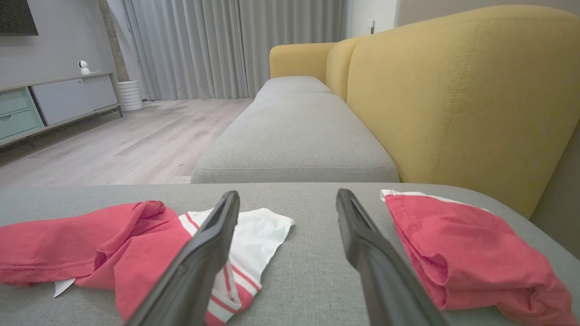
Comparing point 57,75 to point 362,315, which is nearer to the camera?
point 362,315

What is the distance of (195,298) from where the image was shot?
62 mm

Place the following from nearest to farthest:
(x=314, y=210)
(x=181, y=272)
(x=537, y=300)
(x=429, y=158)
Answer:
(x=181, y=272)
(x=537, y=300)
(x=314, y=210)
(x=429, y=158)

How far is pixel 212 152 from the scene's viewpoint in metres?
0.690

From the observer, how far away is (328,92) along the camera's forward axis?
1665 mm

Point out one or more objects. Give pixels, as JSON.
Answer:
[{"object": "garment", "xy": [97, 247]}]

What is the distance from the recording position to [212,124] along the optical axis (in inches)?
91.78

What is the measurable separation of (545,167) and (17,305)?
918mm

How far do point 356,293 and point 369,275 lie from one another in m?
0.191

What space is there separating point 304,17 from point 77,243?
145.12 inches

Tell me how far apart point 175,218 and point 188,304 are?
10.57 inches

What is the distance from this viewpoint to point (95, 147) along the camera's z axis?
72.90 inches

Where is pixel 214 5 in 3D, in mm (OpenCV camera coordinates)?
(-998, -2081, 3261)

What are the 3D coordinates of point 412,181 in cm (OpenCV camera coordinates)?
(31.6, 4.8, 62.7)

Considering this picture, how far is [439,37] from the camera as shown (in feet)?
1.831

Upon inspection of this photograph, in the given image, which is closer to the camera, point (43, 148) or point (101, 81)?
point (43, 148)

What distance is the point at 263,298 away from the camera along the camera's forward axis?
226mm

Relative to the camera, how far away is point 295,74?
2.779m
